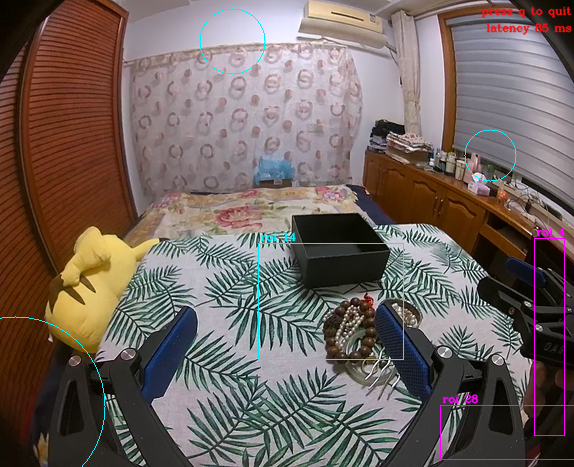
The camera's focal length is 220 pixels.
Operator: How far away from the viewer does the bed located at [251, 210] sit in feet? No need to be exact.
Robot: From the viewpoint of this photo, the bed located at [251, 210] is 4 feet away.
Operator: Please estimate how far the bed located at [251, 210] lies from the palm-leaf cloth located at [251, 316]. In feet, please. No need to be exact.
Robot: A string stretched from the bed located at [251, 210] to the palm-leaf cloth located at [251, 316] would measure 3 feet.
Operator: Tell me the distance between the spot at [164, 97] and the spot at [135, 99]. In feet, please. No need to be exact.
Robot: The real-world distance between the spot at [164, 97] and the spot at [135, 99] is approximately 1 foot.
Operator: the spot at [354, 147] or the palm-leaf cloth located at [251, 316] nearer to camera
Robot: In the depth comparison of the spot at [354, 147] and the palm-leaf cloth located at [251, 316], the closer one is the palm-leaf cloth located at [251, 316].
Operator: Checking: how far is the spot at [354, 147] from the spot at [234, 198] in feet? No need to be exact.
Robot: Between the spot at [354, 147] and the spot at [234, 198], the distance is 5 feet.
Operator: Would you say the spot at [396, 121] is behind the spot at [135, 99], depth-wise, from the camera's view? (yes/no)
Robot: Yes
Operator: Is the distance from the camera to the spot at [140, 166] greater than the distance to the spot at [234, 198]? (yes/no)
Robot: Yes
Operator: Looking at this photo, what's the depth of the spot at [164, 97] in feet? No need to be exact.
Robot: The camera sees the spot at [164, 97] at a depth of 5 feet.
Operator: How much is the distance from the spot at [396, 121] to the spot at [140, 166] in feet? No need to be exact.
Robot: From the spot at [396, 121] to the spot at [140, 166] it is 9 feet.
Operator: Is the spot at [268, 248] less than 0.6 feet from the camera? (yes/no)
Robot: No
